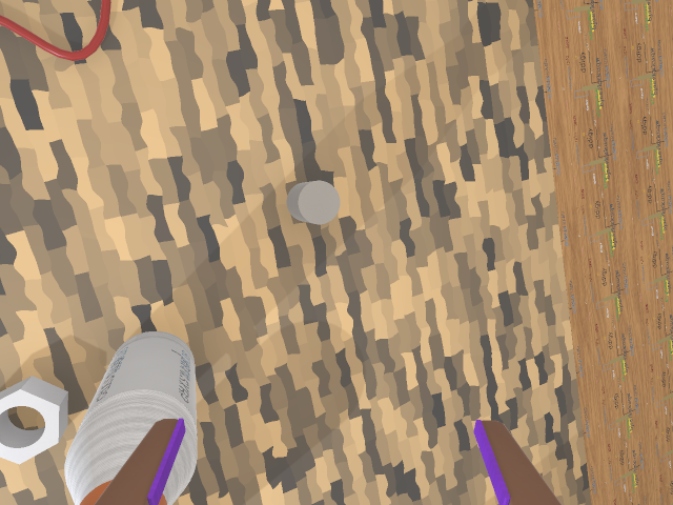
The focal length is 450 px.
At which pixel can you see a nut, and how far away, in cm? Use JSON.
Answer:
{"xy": [41, 400], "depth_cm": 25.3}

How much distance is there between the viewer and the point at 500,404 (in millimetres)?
381

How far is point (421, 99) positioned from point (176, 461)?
275mm

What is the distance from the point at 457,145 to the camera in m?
0.339

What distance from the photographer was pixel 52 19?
25.0 centimetres

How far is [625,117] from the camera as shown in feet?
4.369

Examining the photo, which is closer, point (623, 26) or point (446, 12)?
point (446, 12)

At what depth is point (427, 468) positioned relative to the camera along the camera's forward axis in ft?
1.200

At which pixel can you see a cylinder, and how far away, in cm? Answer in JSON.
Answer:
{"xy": [313, 202], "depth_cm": 27.4}

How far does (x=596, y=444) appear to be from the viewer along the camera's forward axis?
4.776 feet

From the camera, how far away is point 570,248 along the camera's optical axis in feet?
4.350

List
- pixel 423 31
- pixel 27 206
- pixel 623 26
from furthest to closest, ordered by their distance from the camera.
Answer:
pixel 623 26, pixel 423 31, pixel 27 206

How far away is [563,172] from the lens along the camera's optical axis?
1.284 m

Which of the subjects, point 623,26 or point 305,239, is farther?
point 623,26

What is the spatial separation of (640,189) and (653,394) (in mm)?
698

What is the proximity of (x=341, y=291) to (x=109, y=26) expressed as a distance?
219 mm

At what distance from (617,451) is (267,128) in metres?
1.721

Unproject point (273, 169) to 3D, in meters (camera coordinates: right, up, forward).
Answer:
(-0.042, 0.055, 0.298)

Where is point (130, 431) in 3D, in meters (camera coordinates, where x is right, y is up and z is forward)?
(-0.080, -0.070, 0.174)

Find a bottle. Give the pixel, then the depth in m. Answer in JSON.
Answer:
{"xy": [129, 411], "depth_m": 0.182}
